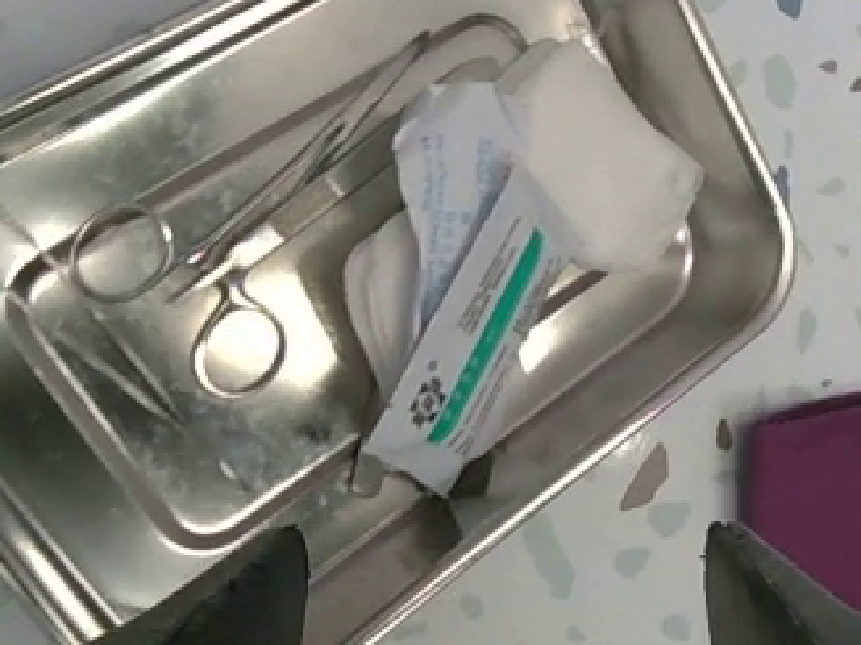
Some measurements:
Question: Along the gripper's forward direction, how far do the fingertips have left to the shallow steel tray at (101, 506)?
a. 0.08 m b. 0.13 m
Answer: a. 0.08 m

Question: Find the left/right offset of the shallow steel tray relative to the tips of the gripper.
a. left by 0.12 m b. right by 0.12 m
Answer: a. left by 0.12 m

